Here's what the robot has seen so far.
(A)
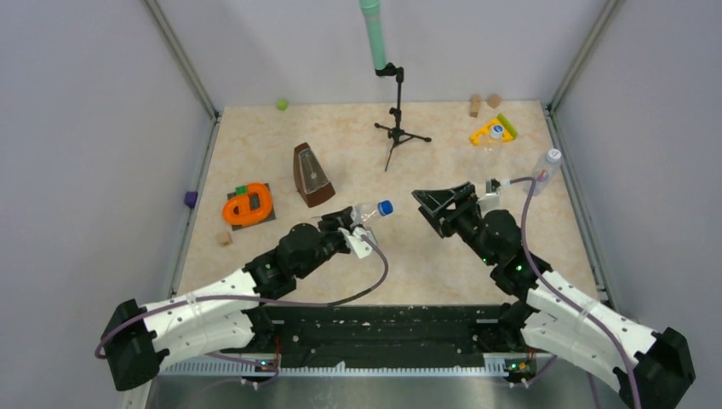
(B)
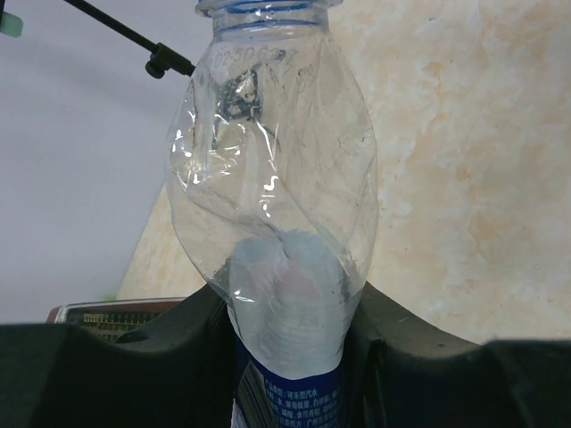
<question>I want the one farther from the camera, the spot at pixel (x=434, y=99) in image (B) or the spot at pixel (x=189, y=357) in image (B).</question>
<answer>the spot at pixel (x=434, y=99) in image (B)</answer>
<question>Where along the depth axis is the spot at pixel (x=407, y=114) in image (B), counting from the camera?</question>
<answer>35.9 centimetres</answer>
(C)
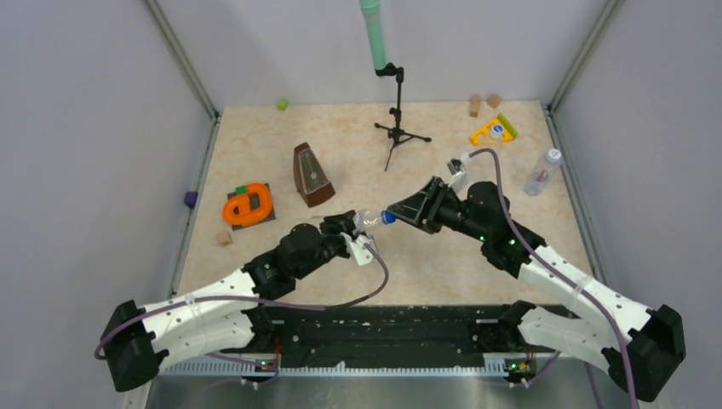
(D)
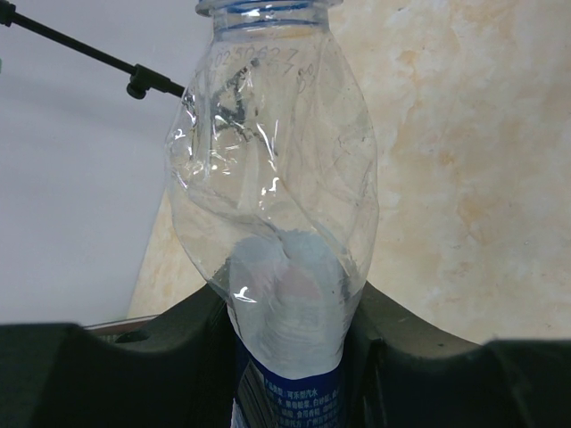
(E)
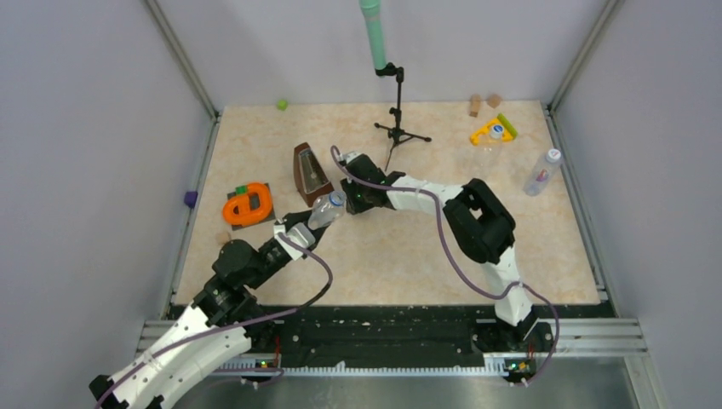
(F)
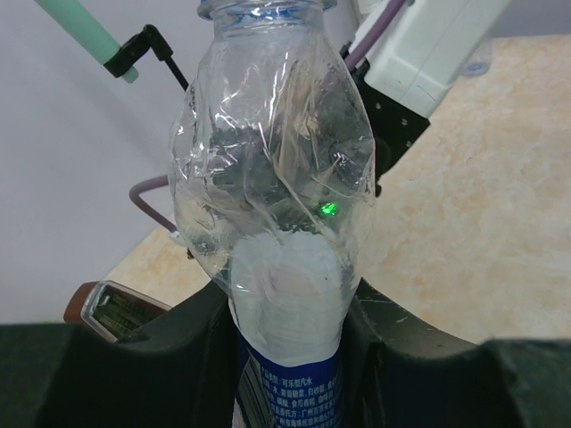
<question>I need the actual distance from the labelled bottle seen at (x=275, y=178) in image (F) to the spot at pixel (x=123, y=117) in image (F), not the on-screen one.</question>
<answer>65.6 centimetres</answer>
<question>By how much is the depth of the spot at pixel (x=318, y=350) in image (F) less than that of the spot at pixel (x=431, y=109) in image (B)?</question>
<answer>26.0 centimetres</answer>
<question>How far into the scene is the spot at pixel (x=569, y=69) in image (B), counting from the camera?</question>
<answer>27.2 centimetres</answer>
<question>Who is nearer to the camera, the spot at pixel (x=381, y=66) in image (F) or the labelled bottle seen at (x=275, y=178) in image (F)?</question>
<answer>the labelled bottle seen at (x=275, y=178) in image (F)</answer>
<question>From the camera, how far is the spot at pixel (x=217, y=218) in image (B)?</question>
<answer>8.3 centimetres</answer>
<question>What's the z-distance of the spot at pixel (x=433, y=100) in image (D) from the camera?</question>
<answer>32.5 centimetres</answer>
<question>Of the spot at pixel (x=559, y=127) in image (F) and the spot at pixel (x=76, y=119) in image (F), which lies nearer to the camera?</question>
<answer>the spot at pixel (x=559, y=127) in image (F)</answer>
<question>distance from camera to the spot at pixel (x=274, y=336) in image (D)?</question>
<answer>8.3 centimetres</answer>
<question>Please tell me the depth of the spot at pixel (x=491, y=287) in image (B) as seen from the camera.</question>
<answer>26.8 centimetres</answer>
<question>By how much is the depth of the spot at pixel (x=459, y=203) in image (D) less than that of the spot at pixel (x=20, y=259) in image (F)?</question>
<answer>31.7 centimetres</answer>
